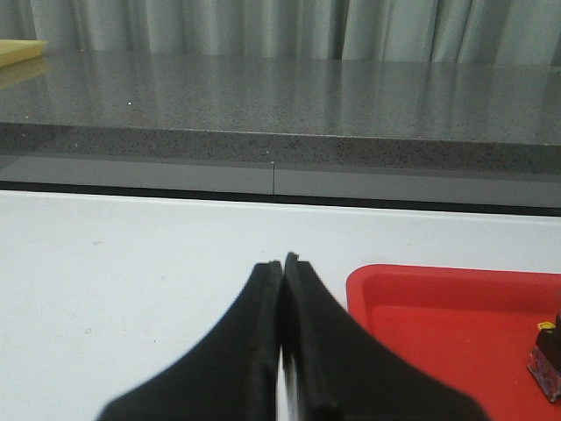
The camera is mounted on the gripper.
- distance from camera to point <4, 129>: 0.552 metres
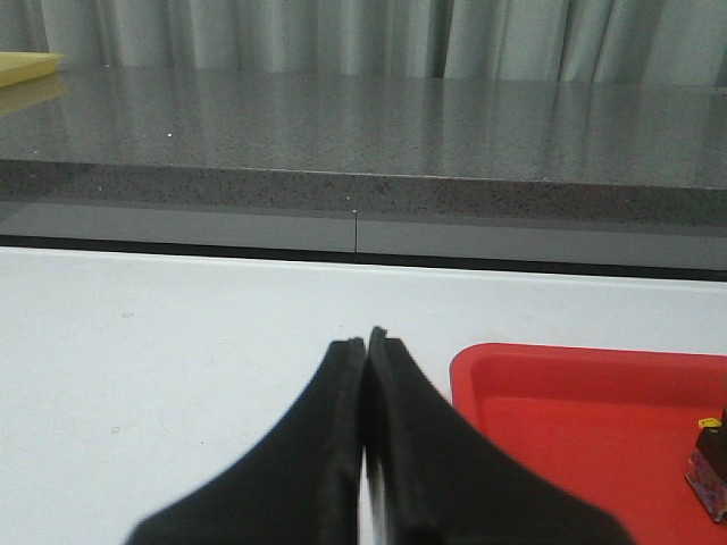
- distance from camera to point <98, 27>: 1.073 metres
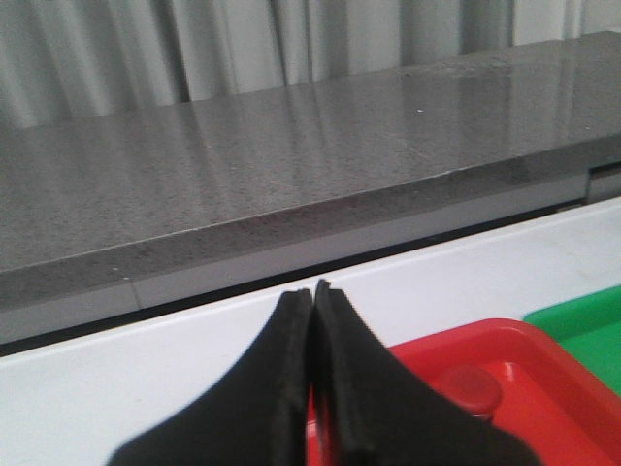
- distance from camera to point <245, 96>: 1.051 metres
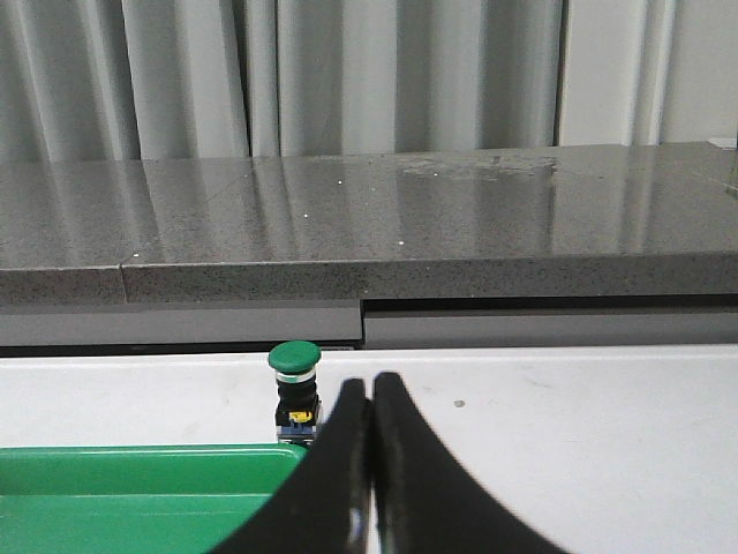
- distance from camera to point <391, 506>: 0.073 metres
